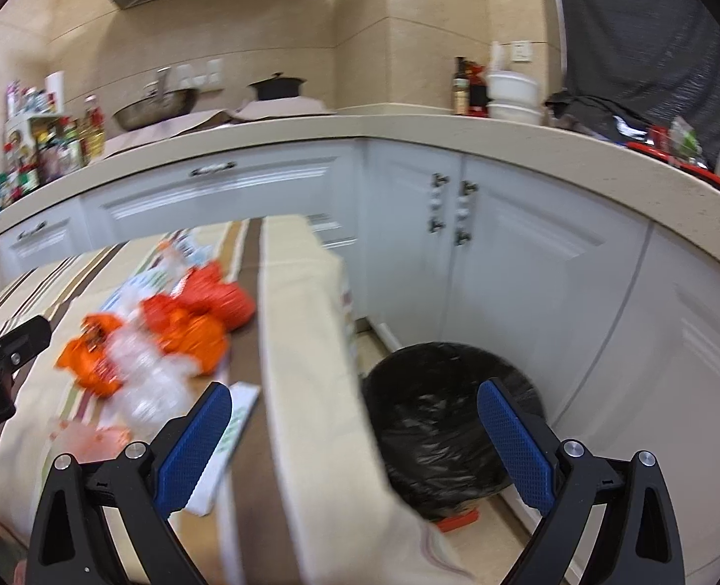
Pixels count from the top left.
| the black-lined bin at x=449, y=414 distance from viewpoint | 48.4 centimetres |
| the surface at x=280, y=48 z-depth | 94.5 centimetres |
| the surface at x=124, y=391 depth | 13.8 centimetres |
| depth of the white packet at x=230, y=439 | 14.6 centimetres |
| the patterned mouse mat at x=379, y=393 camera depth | patterned mouse mat not visible |
